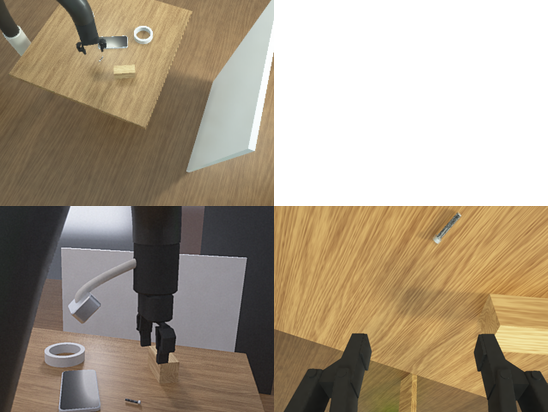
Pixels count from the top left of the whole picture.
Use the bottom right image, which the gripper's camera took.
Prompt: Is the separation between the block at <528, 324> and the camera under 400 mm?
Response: yes

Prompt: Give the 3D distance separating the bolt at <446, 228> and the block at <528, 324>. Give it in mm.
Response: roughly 122 mm

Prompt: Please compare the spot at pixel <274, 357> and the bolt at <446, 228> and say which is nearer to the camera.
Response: the bolt at <446, 228>

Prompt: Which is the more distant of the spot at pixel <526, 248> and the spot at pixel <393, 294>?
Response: the spot at pixel <393, 294>

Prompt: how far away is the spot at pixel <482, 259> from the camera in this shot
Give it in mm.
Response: roughly 211 mm

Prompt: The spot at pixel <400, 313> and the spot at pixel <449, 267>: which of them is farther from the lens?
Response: the spot at pixel <400, 313>

